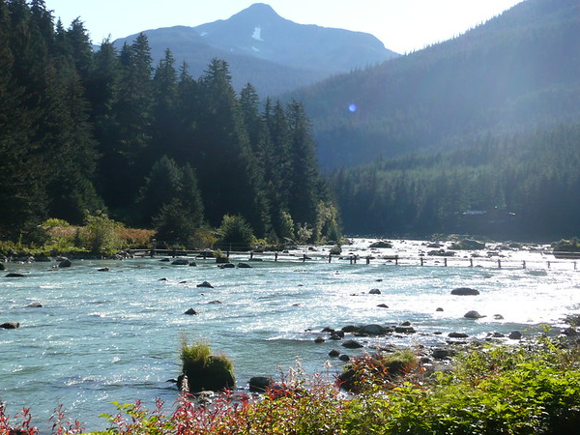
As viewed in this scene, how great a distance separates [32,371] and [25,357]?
60.7 inches

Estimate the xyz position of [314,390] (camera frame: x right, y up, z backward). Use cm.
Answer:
(29, -205, -737)

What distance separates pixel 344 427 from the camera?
683cm

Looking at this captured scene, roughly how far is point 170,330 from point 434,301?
15.3m

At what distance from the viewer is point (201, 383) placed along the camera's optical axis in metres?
14.2

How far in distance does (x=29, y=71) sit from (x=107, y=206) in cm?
1972

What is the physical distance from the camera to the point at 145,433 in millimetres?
6057

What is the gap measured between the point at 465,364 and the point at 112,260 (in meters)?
43.0

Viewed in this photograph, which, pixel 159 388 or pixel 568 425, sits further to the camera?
pixel 159 388

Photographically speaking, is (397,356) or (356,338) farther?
(356,338)

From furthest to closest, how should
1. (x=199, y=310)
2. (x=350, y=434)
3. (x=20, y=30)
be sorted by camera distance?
(x=20, y=30)
(x=199, y=310)
(x=350, y=434)

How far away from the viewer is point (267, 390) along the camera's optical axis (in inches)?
313

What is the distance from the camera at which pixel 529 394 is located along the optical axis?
7.30 metres

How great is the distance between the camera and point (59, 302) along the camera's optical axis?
26.1 meters

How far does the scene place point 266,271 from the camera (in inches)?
1852

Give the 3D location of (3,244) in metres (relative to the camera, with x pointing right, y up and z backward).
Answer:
(-21.13, -1.96, -45.81)

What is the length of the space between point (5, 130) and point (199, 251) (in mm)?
20240

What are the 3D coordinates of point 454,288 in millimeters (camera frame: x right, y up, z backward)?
(9755, -4206, -36735)

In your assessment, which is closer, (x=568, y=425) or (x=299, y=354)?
(x=568, y=425)

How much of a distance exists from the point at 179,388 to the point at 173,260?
3931cm

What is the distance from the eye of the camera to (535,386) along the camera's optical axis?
7.71 m

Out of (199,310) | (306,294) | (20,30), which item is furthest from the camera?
(20,30)

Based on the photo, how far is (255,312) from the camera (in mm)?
25893
